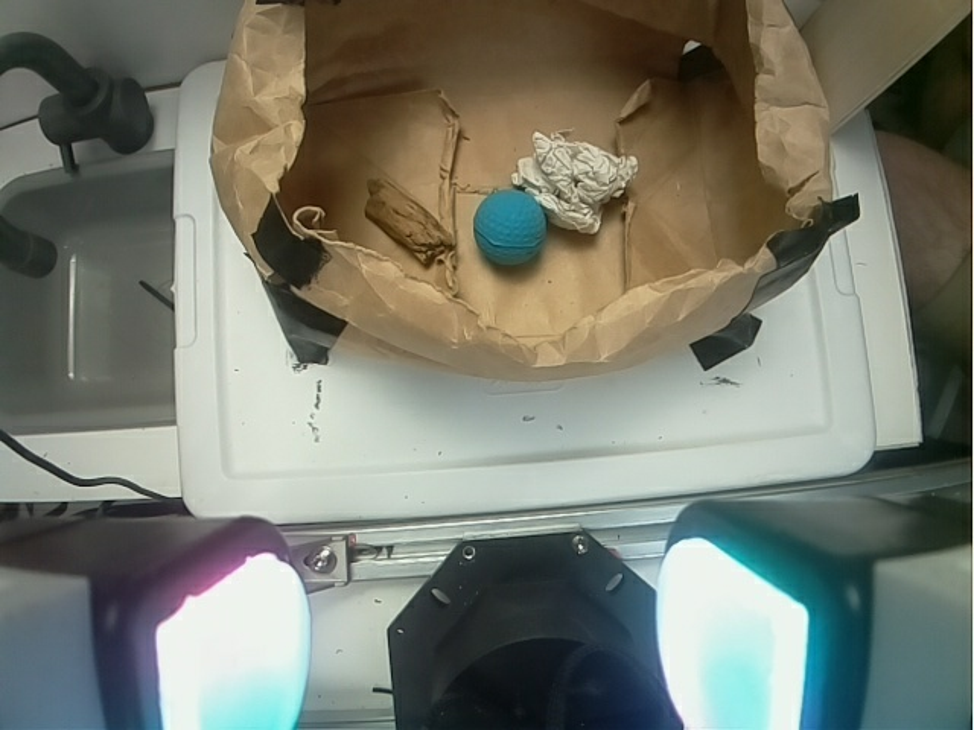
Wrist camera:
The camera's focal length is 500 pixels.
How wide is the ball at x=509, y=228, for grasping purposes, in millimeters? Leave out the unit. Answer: 39
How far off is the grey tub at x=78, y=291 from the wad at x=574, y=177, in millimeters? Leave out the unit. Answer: 355
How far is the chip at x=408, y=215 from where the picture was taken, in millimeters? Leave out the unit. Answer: 279
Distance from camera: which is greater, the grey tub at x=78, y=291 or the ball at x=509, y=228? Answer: grey tub
